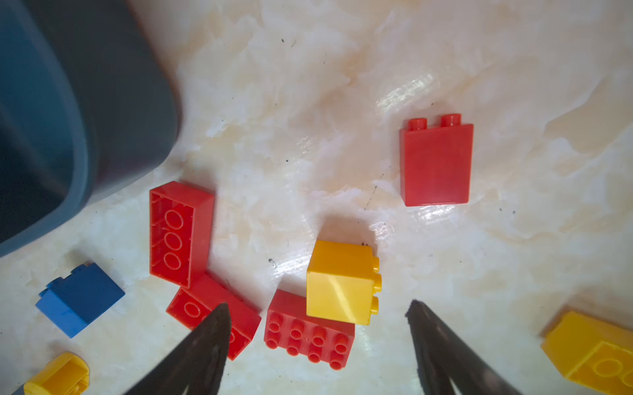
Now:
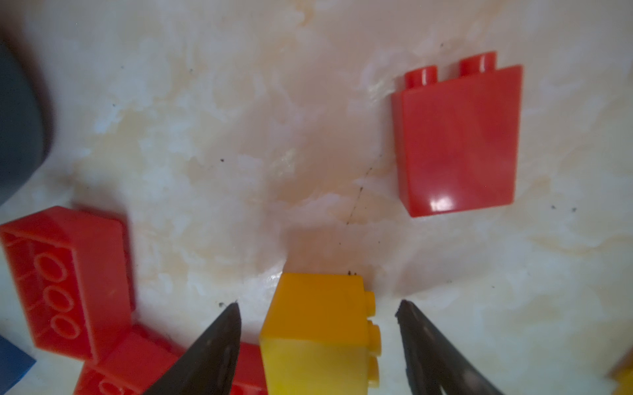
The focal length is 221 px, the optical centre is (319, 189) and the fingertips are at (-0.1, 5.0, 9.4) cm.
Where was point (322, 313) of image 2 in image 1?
[345, 262]
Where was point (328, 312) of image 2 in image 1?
[349, 262]
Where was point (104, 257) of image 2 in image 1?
[204, 216]
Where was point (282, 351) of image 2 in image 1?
[320, 280]
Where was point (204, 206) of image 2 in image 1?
[270, 189]
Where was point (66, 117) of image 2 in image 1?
[189, 124]
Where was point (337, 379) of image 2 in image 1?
[352, 303]
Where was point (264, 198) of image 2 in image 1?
[311, 187]
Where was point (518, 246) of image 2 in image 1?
[477, 234]
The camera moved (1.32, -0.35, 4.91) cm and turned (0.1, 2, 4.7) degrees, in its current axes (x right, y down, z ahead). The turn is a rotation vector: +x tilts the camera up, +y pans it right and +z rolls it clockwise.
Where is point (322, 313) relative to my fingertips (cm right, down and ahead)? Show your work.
Match in image 1: (345, 262)
Lens distortion: small
Corrected for the turn = (345, 262) rotated by (-0.1, -2, -4.7) degrees = (343, 260)
Disparity in y = 260 − 313 = -53 px
Pixels from centre = 260 − 189 = 71 px
Depth = (focal length × move down − pixels from centre × move ahead) / disparity = (221 × (-0.35) − 71 × 4.91) / (-53) = (-77.35 − 348.61) / (-53) = -425.96 / (-53) = 8.0 cm
Right of the camera ≈ 0.1 cm
Down from the camera ≈ 4.3 cm
From the fingertips = (right, down, depth) − fingertips = (0.1, 4.3, 8.0) − (-0.1, 5.0, 9.4) = (0.2, -0.7, -1.4) cm
Between the fingers? maybe
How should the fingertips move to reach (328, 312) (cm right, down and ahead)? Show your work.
Match in image 1: (349, 262)
Lens distortion: small
Corrected for the turn = (349, 262) rotated by (-0.1, -2, -4.7) degrees = (347, 260)
Disparity in y = 260 − 312 = -52 px
Pixels from centre = 260 − 189 = 71 px
Depth = (focal length × move down − pixels from centre × move ahead) / disparity = (221 × (-0.35) − 71 × 4.91) / (-52) = (-77.35 − 348.61) / (-52) = -425.96 / (-52) = 8.2 cm
Right of the camera ≈ 0.3 cm
Down from the camera ≈ 4.3 cm
From the fingertips = (right, down, depth) − fingertips = (0.3, 4.3, 8.2) − (-0.1, 5.0, 9.4) = (0.4, -0.7, -1.2) cm
Between the fingers? maybe
